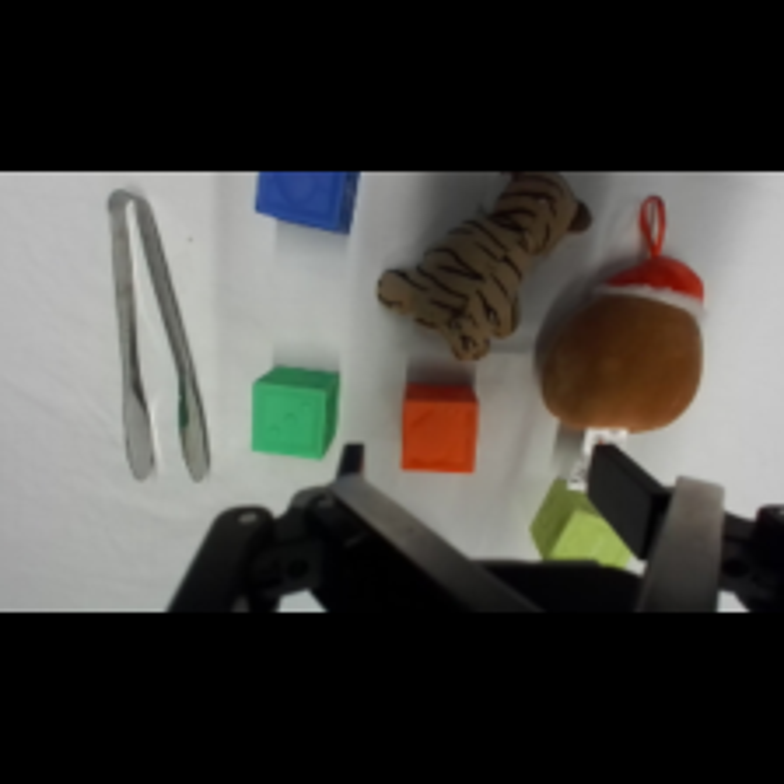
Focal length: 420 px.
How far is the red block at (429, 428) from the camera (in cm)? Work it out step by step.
True size ≈ 5.3 cm
Edge pixels: (404, 428), (477, 428)
Size in pixels = 477 - 404 = 73 px
Distance = focal length × true size / size in pixels = 420 × 5.3 / 73 = 30.5 cm
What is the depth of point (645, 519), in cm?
11.7
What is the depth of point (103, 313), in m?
0.353
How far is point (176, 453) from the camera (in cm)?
38.5
